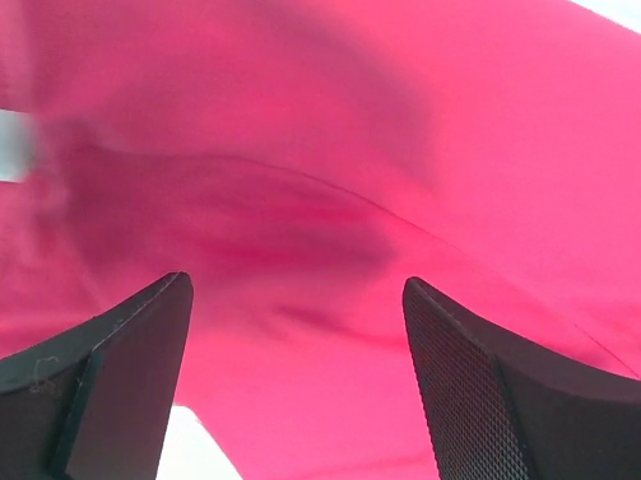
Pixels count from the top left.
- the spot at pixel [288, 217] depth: 0.17 m
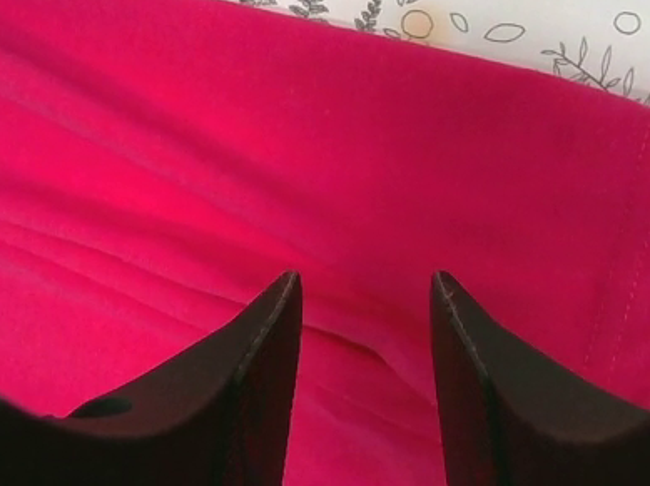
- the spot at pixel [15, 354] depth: 0.25 m
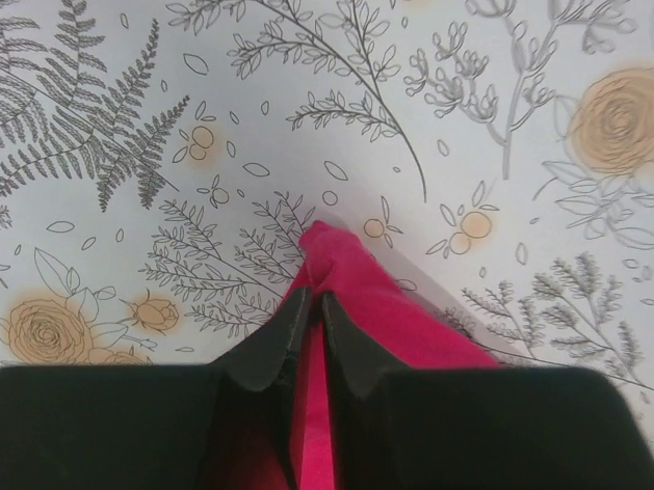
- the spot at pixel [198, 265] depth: 0.18 m
